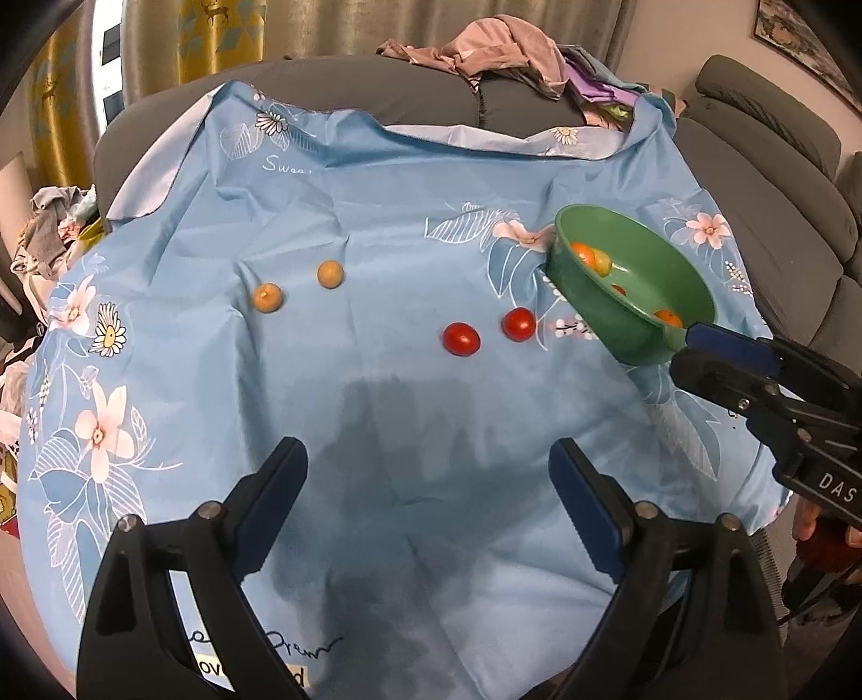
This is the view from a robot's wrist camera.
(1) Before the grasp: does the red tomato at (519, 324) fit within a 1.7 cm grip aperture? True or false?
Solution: false
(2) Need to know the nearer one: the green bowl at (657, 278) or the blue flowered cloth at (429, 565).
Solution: the blue flowered cloth
